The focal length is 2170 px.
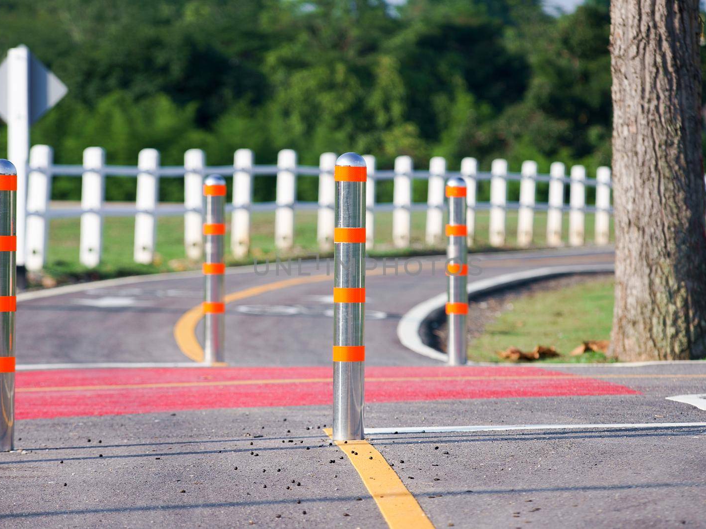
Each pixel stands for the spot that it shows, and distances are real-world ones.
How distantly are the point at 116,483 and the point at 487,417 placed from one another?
8.60ft

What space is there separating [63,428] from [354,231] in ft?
7.10

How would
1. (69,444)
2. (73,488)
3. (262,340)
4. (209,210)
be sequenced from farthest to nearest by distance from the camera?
(262,340) → (209,210) → (69,444) → (73,488)

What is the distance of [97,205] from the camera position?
29.4 metres

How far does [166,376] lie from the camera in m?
14.4

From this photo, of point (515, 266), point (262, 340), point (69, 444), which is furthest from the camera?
point (515, 266)

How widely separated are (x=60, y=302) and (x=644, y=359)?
29.6 ft

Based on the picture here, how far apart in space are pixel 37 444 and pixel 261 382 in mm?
3588

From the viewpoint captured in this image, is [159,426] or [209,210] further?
[209,210]

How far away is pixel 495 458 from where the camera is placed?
8442 mm

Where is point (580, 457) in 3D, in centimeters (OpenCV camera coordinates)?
(88, 75, 836)

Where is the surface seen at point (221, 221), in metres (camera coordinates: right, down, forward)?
(-0.96, -0.31, 15.86)

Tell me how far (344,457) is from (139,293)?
1612 centimetres

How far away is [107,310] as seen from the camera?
22156mm

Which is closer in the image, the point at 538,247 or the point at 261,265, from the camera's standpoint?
the point at 261,265

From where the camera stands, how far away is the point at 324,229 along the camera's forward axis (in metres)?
35.1

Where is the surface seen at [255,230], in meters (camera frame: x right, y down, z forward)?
(-2.08, -0.73, 46.42)

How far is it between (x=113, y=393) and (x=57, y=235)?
33961 mm

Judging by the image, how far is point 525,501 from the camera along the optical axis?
7.27 metres

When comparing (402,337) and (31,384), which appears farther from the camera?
(402,337)

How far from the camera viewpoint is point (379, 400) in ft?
38.4

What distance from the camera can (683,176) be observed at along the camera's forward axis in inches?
612

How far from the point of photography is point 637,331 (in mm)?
15785
